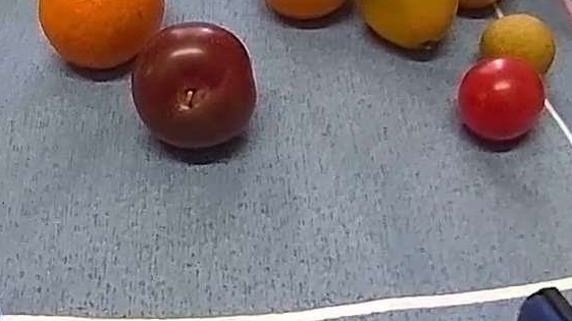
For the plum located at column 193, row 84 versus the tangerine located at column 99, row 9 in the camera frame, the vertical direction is down.
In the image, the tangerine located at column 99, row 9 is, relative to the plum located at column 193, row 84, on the left.
